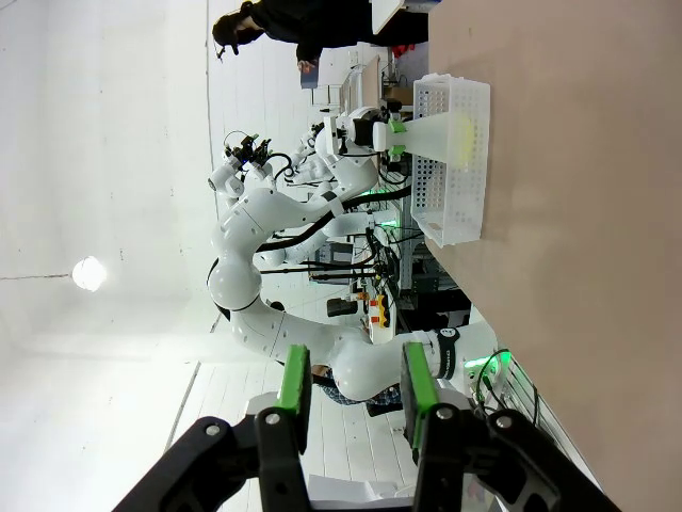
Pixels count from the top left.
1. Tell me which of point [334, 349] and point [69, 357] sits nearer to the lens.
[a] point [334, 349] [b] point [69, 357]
[a] point [334, 349]
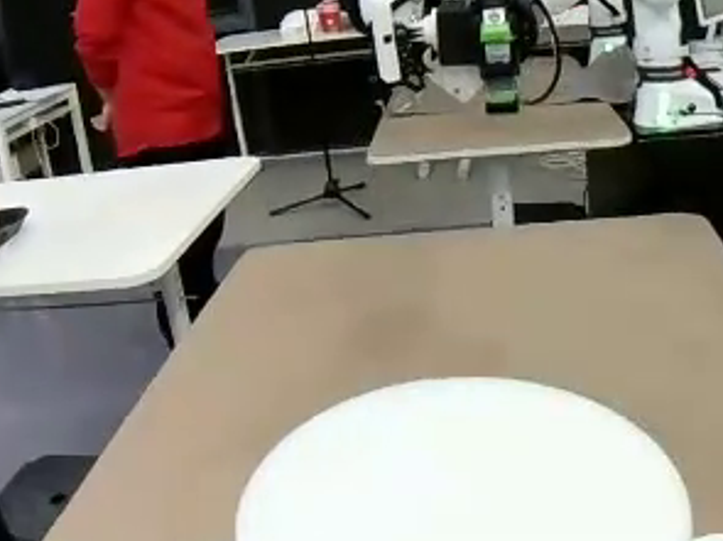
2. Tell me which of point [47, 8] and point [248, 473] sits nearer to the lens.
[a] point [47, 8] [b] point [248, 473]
[b] point [248, 473]
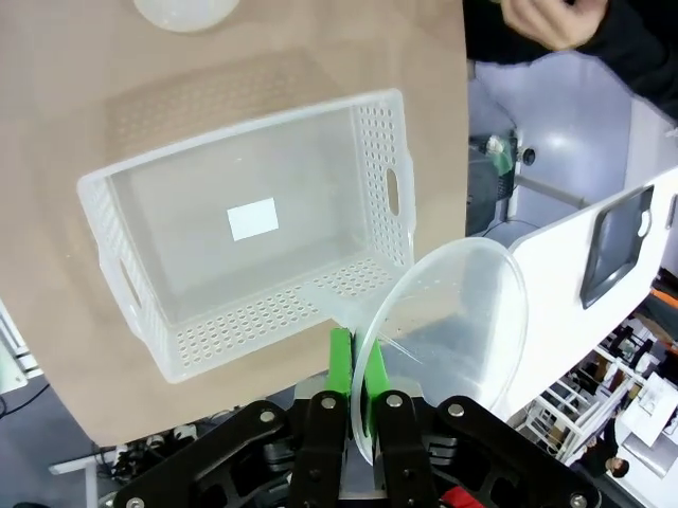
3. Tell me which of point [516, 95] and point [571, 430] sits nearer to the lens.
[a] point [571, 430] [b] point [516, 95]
[b] point [516, 95]
